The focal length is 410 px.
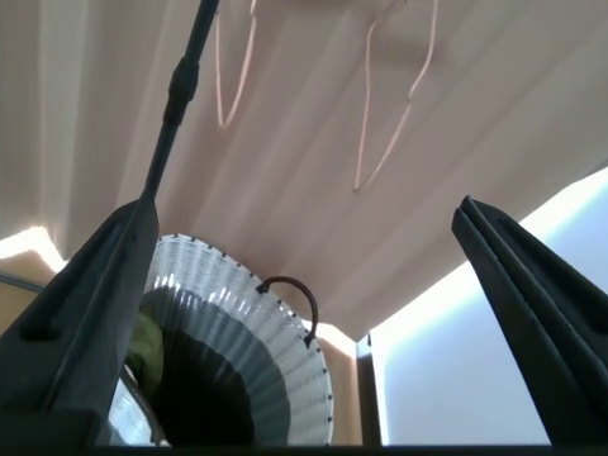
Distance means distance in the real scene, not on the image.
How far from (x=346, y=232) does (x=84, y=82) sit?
66.9 centimetres

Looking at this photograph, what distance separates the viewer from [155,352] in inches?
24.46

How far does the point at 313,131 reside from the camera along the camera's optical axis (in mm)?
830

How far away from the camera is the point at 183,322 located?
98.7 cm

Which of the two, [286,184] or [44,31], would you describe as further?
[286,184]

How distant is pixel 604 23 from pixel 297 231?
2.320 ft

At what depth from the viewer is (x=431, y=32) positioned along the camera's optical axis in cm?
68.3

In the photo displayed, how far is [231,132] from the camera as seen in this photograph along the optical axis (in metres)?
0.839

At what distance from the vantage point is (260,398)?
3.098 ft

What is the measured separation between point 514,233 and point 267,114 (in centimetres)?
68.6

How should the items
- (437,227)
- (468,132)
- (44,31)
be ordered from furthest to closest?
(437,227), (468,132), (44,31)

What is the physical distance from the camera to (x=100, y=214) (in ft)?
3.334

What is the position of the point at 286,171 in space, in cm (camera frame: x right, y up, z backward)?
(-3.7, 12.4, -90.9)

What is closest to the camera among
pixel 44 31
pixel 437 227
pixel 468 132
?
pixel 44 31

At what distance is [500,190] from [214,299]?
690 mm

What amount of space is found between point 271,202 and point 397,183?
0.290 meters

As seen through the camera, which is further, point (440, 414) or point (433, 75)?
point (440, 414)

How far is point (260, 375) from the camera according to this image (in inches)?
37.05

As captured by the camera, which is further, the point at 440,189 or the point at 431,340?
the point at 431,340

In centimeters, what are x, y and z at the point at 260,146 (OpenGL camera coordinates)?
(-9.0, 17.0, -85.8)

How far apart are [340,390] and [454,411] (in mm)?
392

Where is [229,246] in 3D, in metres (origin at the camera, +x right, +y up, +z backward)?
(-0.198, -0.049, -1.099)

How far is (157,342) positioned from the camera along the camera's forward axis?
0.630m
